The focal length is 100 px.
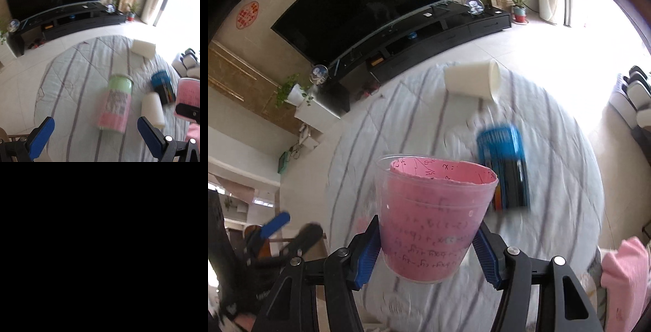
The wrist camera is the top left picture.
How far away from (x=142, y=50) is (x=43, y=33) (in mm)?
1416

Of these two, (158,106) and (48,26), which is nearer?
(158,106)

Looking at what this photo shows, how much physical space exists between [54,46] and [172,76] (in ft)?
4.85

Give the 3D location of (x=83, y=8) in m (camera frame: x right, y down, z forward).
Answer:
(-0.249, -1.172, 1.272)

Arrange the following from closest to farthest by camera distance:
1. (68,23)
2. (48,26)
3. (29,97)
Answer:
(29,97) → (48,26) → (68,23)

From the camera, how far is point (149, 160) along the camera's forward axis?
0.609ft

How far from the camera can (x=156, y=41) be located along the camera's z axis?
171.8cm

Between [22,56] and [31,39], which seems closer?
[22,56]

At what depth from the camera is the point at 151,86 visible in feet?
0.99

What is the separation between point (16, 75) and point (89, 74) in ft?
4.46

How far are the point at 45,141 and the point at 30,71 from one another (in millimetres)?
1352

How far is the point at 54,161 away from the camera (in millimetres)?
167

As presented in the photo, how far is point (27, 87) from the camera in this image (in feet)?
3.23

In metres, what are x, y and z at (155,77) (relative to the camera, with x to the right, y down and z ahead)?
(0.171, -0.015, 0.275)

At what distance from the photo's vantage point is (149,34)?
5.928ft

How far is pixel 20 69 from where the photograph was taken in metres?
1.10

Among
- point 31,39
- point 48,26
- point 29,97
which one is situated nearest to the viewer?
point 29,97

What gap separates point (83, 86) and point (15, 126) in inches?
44.67

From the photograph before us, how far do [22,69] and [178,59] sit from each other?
2437 millimetres

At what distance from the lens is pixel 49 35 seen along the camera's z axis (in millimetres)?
1274

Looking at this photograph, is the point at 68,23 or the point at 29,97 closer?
the point at 29,97

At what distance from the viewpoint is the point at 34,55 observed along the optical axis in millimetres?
1225

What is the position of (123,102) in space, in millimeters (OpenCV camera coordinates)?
(49, 45, 201)
